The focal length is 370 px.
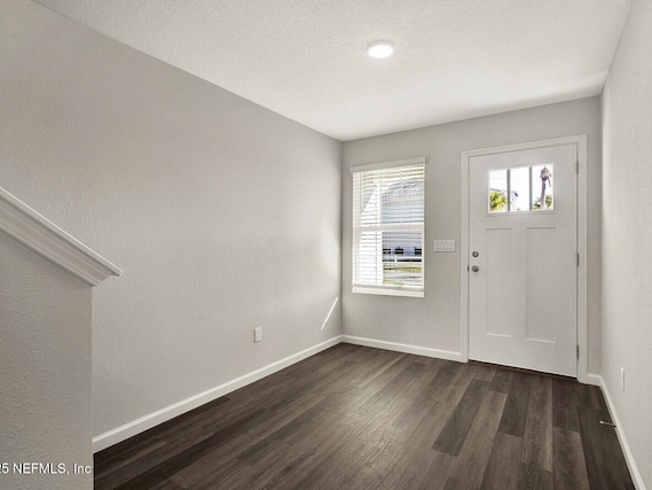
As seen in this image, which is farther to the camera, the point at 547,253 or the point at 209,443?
the point at 547,253

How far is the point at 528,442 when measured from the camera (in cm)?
220

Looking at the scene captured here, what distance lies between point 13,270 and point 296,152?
9.85ft

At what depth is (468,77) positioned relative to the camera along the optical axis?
9.02 ft

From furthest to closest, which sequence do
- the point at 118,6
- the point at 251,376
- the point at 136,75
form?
the point at 251,376 > the point at 136,75 > the point at 118,6

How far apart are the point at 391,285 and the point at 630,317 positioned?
240 centimetres

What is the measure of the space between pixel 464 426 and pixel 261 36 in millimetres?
2779

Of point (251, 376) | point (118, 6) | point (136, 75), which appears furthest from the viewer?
point (251, 376)

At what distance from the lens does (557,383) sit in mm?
3081

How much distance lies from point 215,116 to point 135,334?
1701 millimetres

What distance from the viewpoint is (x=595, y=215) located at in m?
3.07

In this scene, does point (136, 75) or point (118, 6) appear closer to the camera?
point (118, 6)

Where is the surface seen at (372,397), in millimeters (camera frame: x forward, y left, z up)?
(2868, -369, -1192)

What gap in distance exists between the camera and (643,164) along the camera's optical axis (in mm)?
1680

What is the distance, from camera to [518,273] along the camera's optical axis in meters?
3.40

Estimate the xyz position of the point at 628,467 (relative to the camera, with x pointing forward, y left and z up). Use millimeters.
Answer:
(1920, -1607, -1181)

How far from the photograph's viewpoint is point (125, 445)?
2.21 meters

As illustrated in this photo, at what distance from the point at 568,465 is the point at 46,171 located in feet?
10.5

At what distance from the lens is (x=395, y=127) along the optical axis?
3958mm

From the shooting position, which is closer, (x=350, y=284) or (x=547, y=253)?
(x=547, y=253)

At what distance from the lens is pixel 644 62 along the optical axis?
1646 millimetres

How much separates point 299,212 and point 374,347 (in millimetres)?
1765

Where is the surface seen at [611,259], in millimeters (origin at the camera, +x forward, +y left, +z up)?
(2537, -2001, -105)
